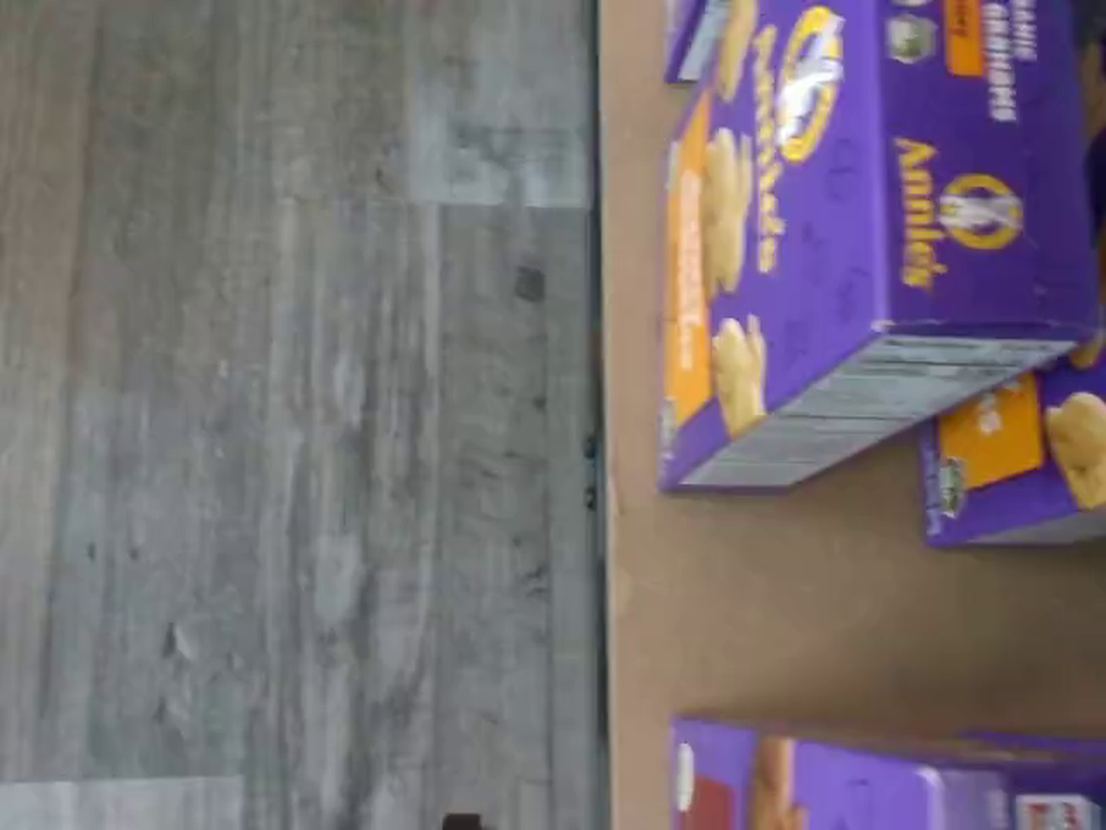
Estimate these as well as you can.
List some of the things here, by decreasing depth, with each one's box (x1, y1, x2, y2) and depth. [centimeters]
1. purple cracker box: [921, 21, 1106, 546]; 33.4 cm
2. purple cracker box: [671, 719, 1106, 830]; 30.1 cm
3. purple cracker box: [660, 0, 1097, 489]; 20.7 cm

